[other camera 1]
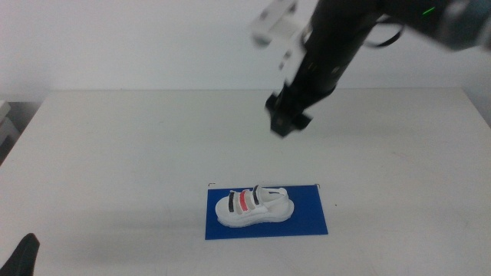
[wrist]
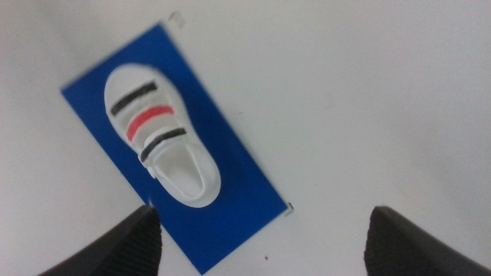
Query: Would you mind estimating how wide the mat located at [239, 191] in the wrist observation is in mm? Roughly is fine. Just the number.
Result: 98
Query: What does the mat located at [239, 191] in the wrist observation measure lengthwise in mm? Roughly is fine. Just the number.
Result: 195
